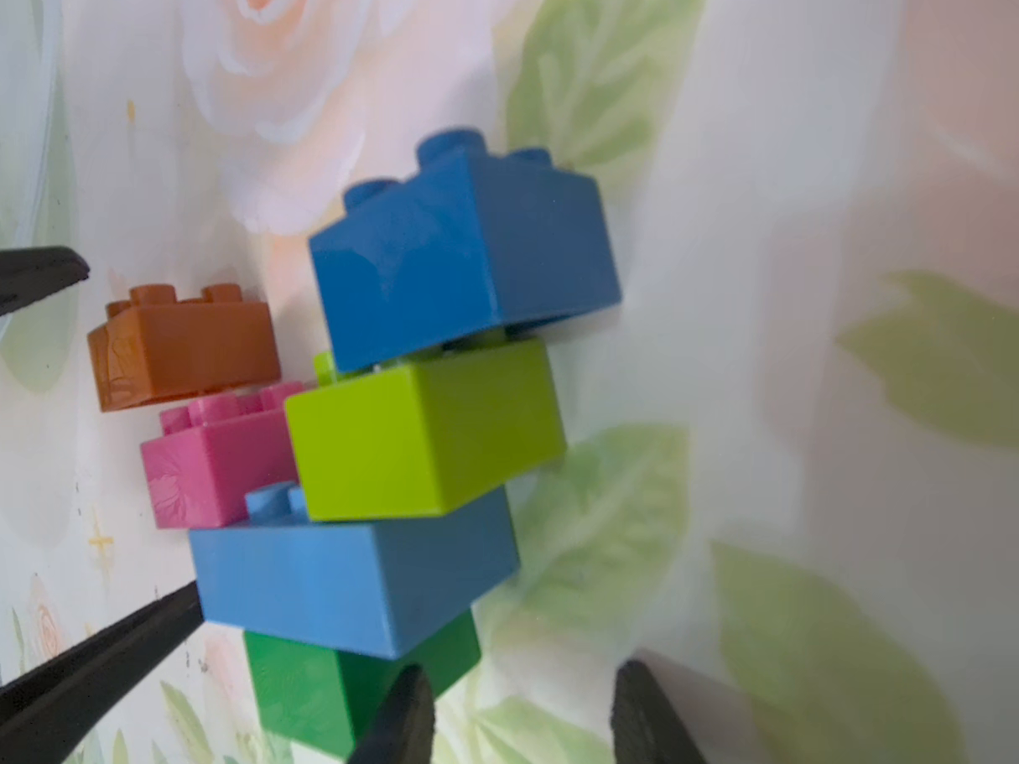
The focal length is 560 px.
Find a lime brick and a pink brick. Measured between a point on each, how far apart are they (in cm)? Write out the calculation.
Lime brick: pixel (416, 435), depth ≈ 8.1 cm
Pink brick: pixel (220, 453), depth ≈ 12.1 cm
Offset across the image ≈ 5.0 cm
Depth offset = 12.1 − 8.1 = 4.0 cm
Total distance = √(offset across the image² + depth offset²) = √(5.0² + 4.0²) = 6.4 cm
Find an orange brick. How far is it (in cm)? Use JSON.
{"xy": [170, 348], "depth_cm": 12.7}
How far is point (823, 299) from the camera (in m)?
0.07
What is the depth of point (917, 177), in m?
0.07
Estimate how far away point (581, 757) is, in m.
0.11
